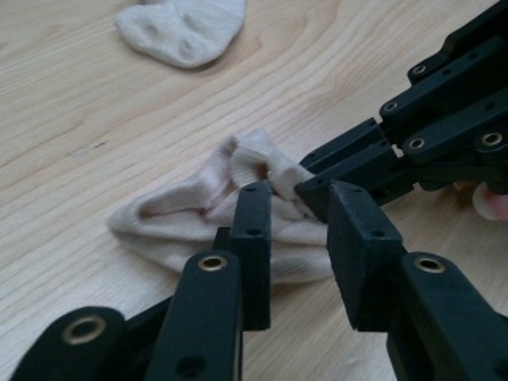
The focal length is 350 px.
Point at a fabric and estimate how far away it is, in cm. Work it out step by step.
Position in the image: (181, 30)
Endpoints: (121, 34), (235, 34)
Size in the image = 235 - 121 = 114 px
True size ~ 7.2 cm
Depth = focal length * true size / size in the image = 350 * 7.2 / 114 = 22.1 cm
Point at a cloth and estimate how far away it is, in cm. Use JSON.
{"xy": [167, 224], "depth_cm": 12.1}
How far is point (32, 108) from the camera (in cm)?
18.4
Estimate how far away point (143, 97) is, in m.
0.20
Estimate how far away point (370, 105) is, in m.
0.21
